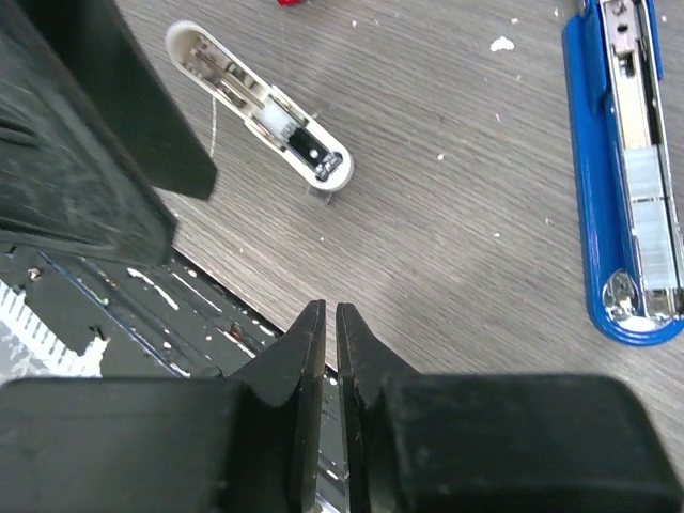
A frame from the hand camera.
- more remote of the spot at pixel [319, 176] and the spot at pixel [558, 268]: the spot at pixel [319, 176]
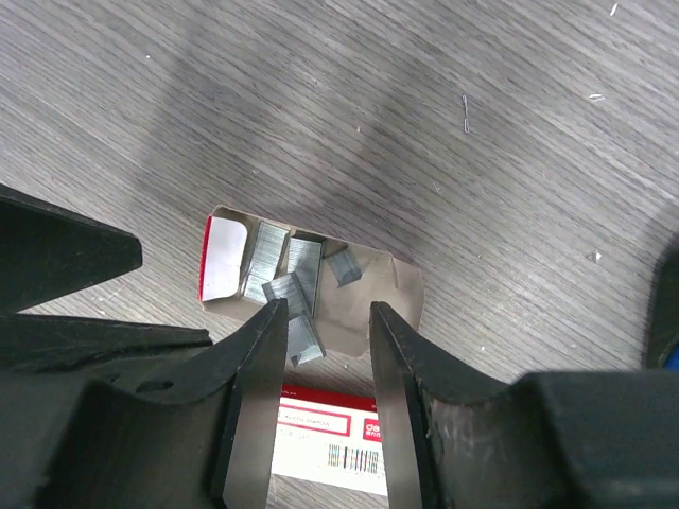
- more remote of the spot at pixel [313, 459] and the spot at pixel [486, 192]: the spot at pixel [313, 459]
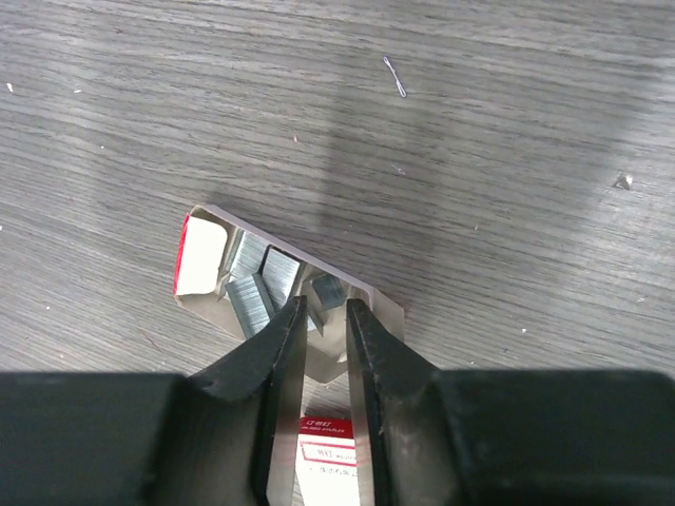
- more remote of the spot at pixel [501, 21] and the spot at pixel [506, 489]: the spot at pixel [501, 21]
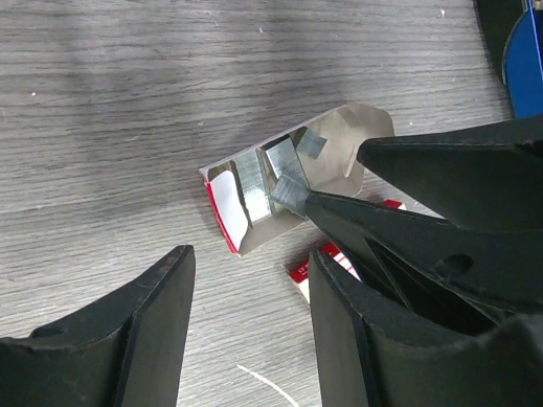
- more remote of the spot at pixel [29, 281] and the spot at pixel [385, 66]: the spot at pixel [385, 66]
